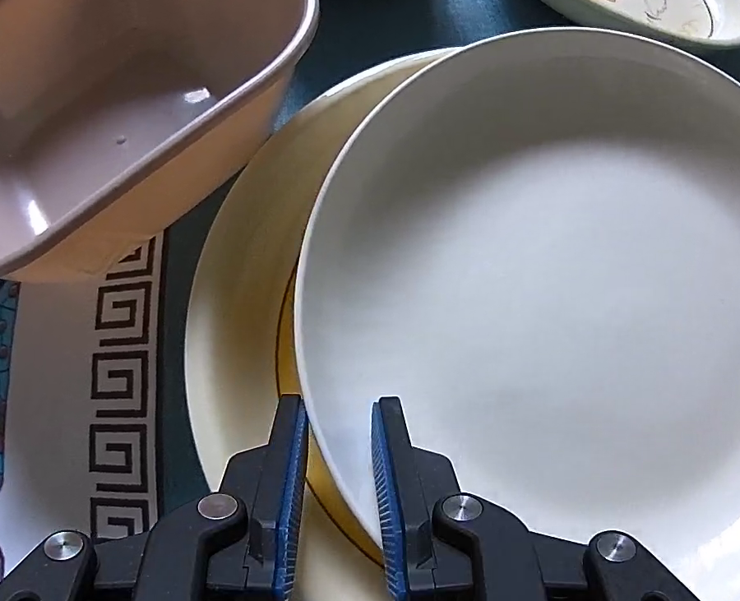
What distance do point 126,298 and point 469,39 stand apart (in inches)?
7.05

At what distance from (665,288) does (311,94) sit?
14.8 centimetres

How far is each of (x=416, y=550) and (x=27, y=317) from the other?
0.162 metres

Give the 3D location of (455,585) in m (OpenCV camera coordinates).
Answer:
(0.013, 0.042, 0.066)

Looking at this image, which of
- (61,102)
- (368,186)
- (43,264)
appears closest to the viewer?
(43,264)

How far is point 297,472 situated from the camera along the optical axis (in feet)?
0.301

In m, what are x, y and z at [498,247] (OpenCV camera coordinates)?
(0.038, -0.015, 0.146)

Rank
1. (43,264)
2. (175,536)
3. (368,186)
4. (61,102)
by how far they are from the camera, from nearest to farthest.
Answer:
(175,536), (43,264), (368,186), (61,102)

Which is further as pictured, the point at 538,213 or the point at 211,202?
the point at 211,202

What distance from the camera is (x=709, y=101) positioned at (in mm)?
135

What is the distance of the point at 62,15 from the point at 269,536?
0.218 meters

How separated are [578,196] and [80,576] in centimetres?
16.0

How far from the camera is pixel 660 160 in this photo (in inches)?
5.88

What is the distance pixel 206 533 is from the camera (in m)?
0.070

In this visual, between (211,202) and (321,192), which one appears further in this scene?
(211,202)

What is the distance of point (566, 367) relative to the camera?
0.137 meters

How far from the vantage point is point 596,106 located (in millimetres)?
151

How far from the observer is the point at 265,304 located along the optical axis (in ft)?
0.425

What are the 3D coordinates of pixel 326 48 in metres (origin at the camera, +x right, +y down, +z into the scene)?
(-0.018, -0.109, 0.199)

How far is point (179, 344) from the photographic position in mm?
155

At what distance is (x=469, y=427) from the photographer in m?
0.130

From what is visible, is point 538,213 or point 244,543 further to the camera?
point 538,213

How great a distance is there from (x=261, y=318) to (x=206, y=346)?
0.053 ft
